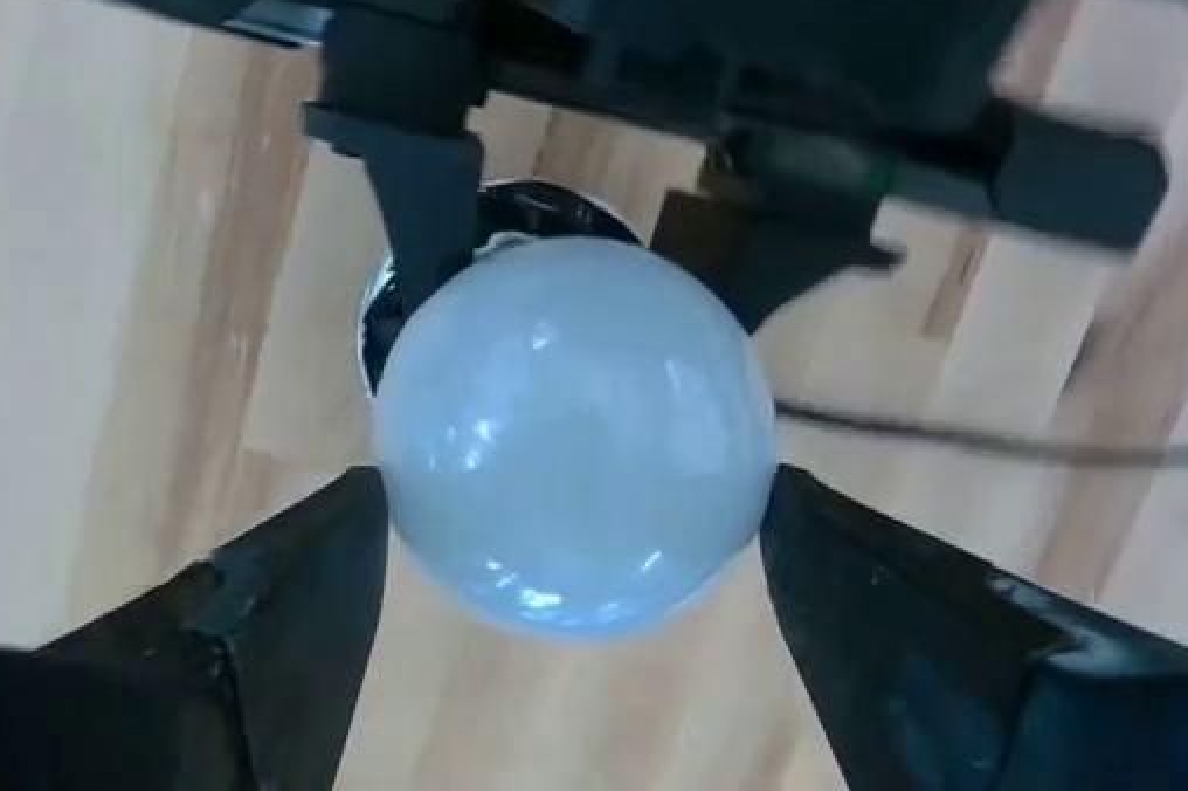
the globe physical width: 2.1 inches.
